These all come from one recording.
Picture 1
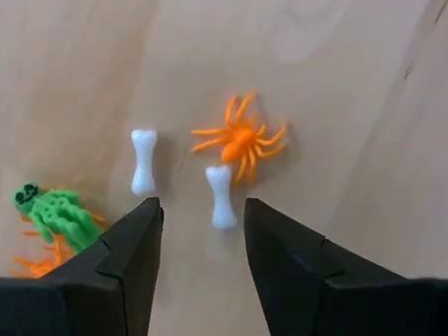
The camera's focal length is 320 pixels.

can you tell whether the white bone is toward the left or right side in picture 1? left
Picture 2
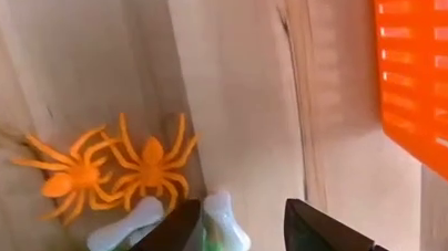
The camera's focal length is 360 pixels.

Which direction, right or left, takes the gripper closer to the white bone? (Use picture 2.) left
